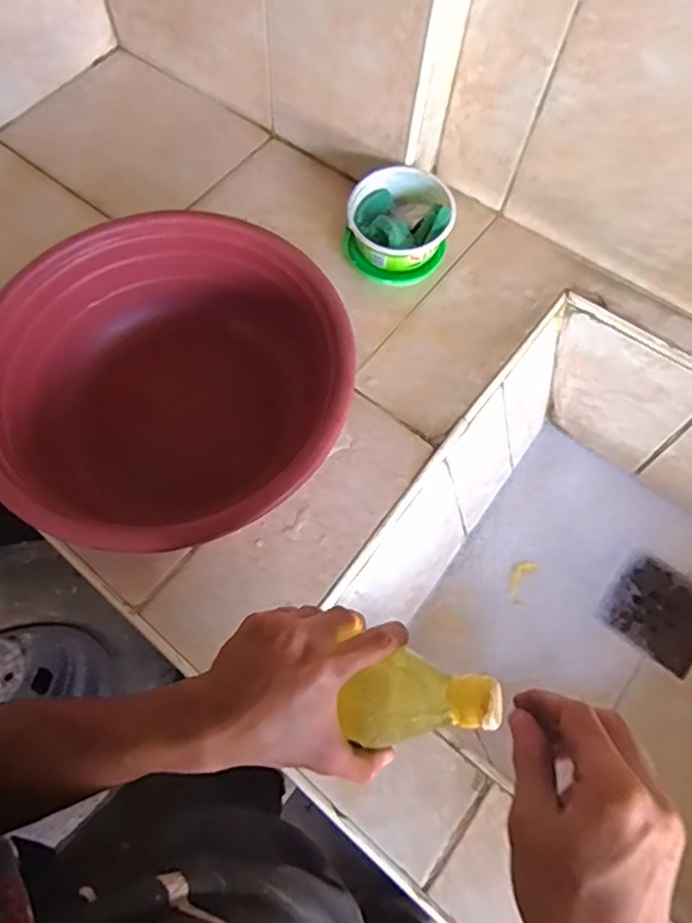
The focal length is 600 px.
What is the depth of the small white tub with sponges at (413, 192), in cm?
67.4
